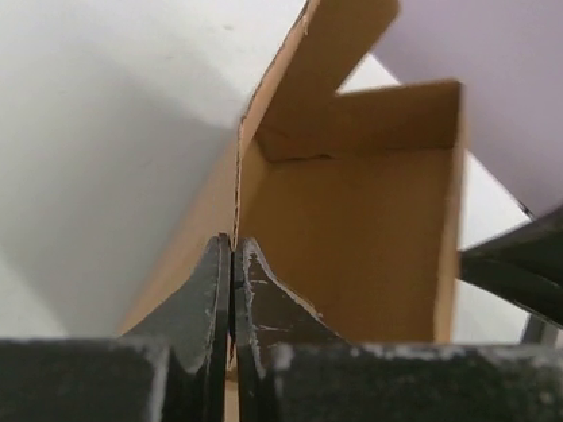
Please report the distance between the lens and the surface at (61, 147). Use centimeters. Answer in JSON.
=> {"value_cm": 40.3}
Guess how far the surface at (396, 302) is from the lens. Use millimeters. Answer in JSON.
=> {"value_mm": 341}
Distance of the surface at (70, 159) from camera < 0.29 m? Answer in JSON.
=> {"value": false}
